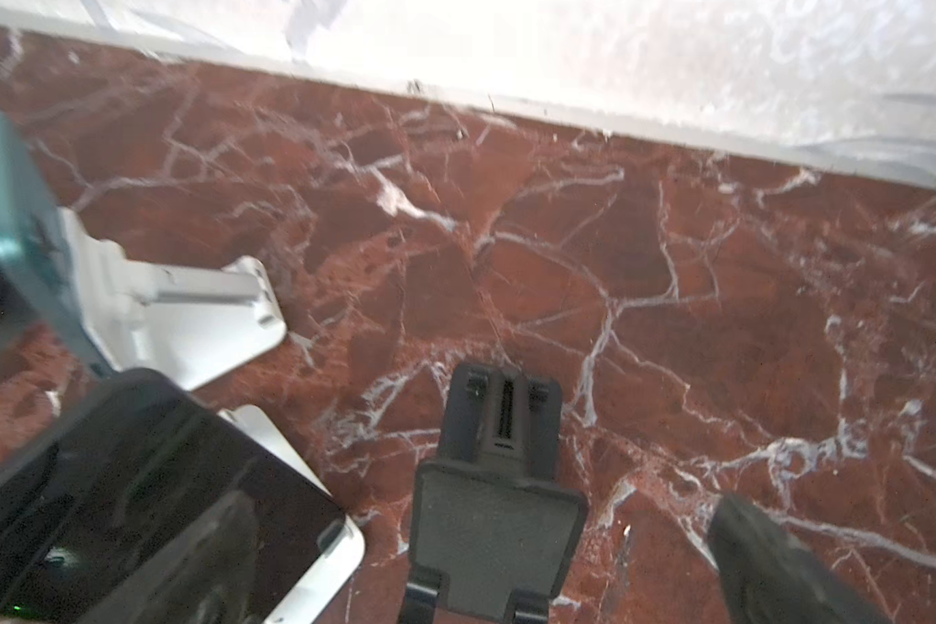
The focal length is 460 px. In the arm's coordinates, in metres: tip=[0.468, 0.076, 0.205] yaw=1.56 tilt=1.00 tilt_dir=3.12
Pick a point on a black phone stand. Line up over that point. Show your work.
Black phone stand: pixel (496, 522)
Spot straight below the gripper: (477, 530)
Gap right in the image ≈ 0.008 m
Gap up in the image ≈ 0.003 m
Image right, in the arm's axes = (cos(yaw), sin(yaw)) = (cos(1.56), sin(1.56)) = (0.011, 1.000)
Image up, in the arm's axes = (-sin(yaw), cos(yaw)) = (-1.000, 0.011)
Move = gap right × image right + gap up × image up = 0.008 × (0.011, 1.000) + 0.003 × (-1.000, 0.011) = (-0.003, 0.008) m
Target = tip + move = (0.468, 0.076) + (-0.003, 0.008) = (0.465, 0.084) m
Distance to move = √((-0.003)² + 0.008²) = 0.009 m
Lined up to begin with (within 0.02 m)? 0.009 < 0.02, so yes
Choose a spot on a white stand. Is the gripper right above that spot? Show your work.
White stand: pixel (187, 323)
Spot straight below the gripper: (477, 530)
Gap right in the image ≈ -0.187 m
Gap up in the image ≈ 0.108 m
Image right, in the arm's axes = (cos(yaw), sin(yaw)) = (cos(1.56), sin(1.56)) = (0.011, 1.000)
Image up, in the arm's axes = (-sin(yaw), cos(yaw)) = (-1.000, 0.011)
Move = gap right × image right + gap up × image up = -0.187 × (0.011, 1.000) + 0.108 × (-1.000, 0.011) = (-0.110, -0.186) m
Target = tip + move = (0.468, 0.076) + (-0.110, -0.186) = (0.358, -0.110) m
Distance to move = √((-0.110)² + (-0.186)²) = 0.216 m
Lined up (within 0.02 m)? 0.216 ≥ 0.02, so no
